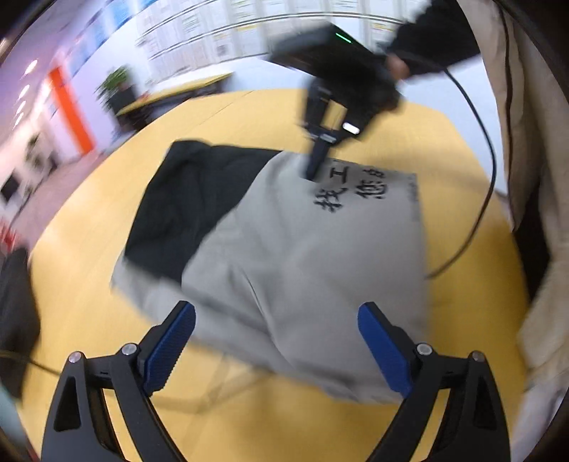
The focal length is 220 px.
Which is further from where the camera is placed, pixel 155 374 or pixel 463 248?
pixel 463 248

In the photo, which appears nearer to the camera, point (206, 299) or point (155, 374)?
point (155, 374)

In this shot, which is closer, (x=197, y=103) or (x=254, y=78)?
(x=197, y=103)

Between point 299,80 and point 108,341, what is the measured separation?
181.2 centimetres

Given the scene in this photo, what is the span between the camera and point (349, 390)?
140 mm

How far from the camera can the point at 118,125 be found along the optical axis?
5.887 ft

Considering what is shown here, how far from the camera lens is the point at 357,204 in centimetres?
23.4

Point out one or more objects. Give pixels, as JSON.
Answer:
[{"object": "grey garment", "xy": [302, 256]}, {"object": "yellow table", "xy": [89, 220]}, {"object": "black cable", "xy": [493, 177]}]

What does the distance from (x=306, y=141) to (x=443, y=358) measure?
0.430 m

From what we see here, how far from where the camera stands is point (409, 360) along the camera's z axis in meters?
0.063

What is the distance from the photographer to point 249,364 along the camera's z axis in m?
0.178

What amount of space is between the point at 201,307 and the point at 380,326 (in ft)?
0.520

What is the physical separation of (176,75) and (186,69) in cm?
14.7

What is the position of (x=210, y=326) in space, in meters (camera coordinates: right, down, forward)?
(-0.060, 0.077, 0.181)

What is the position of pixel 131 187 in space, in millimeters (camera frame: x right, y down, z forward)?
(-339, -126, 411)

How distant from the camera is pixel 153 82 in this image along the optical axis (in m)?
1.586

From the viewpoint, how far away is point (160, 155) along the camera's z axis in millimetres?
483

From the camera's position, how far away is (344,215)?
0.227 metres
